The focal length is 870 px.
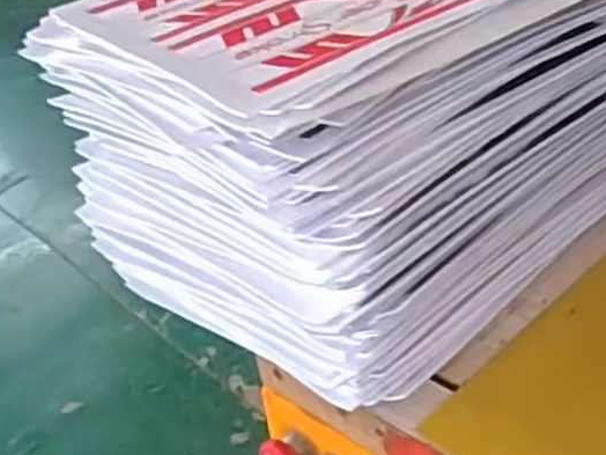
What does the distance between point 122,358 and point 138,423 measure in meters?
0.22

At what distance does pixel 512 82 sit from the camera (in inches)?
20.20

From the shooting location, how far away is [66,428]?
5.599 ft

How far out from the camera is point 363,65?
451 mm

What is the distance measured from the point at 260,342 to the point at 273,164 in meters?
0.12

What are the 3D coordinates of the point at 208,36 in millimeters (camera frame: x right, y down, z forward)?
(-55, -112, 514)

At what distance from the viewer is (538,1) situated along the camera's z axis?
0.52 metres

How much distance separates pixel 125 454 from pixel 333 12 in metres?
1.28

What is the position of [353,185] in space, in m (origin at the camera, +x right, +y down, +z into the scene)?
(0.026, -0.021, 0.443)

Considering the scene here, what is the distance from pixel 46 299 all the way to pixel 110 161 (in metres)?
1.65

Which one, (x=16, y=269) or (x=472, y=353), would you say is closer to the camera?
(x=472, y=353)

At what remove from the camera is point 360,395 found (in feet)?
1.61

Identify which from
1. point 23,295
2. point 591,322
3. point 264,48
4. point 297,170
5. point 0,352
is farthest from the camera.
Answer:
point 23,295

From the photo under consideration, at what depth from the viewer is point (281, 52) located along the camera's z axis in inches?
18.93

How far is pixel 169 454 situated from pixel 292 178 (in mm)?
1278

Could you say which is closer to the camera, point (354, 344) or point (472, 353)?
point (354, 344)

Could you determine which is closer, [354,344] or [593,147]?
[354,344]

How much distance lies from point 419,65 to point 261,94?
3.47 inches

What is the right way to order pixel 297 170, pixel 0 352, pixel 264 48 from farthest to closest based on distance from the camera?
pixel 0 352, pixel 264 48, pixel 297 170

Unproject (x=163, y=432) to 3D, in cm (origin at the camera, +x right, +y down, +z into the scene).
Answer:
(-25.6, 38.0, 166.5)

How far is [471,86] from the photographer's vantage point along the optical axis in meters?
0.49

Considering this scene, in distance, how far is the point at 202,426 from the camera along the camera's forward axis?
5.457 feet

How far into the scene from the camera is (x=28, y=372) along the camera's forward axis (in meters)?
1.88
